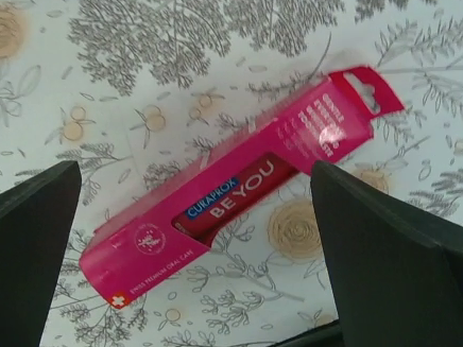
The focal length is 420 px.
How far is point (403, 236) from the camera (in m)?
0.08
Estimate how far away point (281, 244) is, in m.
0.24
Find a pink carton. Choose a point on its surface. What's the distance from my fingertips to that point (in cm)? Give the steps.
Where the fingertips would meet: at (194, 172), depth ≈ 14.9 cm
Pink carton: at (151, 240), depth ≈ 20.8 cm
Forward = object depth − fingertip depth = 20.8 − 14.9 = 5.9 cm
Right of the fingertips ≈ -2.2 cm
Down from the fingertips ≈ 4.2 cm
Straight-line distance = √(forward² + right² + down²) = √(5.9² + (-2.2)² + 4.2²) = 7.6 cm
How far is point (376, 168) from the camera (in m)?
0.23
